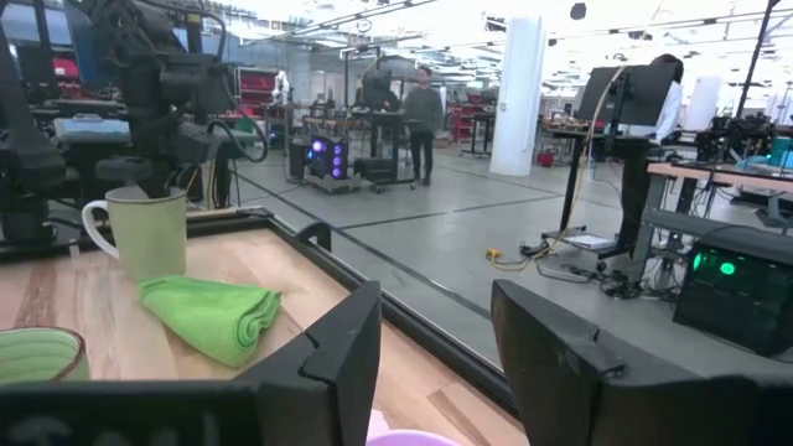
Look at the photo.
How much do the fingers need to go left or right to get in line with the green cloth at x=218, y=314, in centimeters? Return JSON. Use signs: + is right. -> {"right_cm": -19.9}
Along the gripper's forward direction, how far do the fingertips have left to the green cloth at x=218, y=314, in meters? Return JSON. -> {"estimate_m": 0.265}
